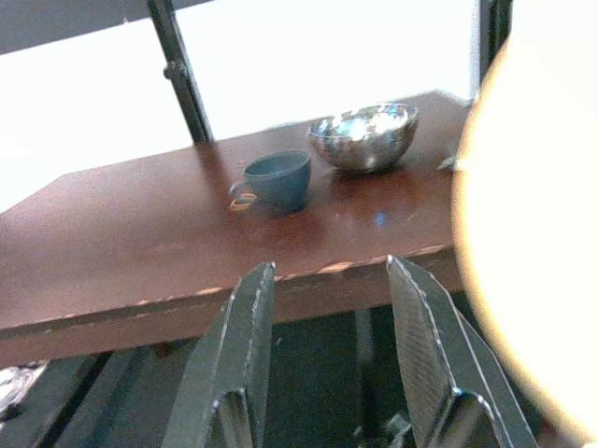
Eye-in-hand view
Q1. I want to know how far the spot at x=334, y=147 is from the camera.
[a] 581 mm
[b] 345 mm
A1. [a] 581 mm

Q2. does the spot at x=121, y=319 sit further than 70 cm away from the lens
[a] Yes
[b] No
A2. [b] No

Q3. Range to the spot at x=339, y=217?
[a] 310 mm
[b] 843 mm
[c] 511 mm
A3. [c] 511 mm

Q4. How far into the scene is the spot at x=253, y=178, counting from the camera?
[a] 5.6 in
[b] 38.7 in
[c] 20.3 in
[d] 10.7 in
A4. [c] 20.3 in

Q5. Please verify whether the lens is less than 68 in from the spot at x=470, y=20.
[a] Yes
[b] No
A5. [a] Yes

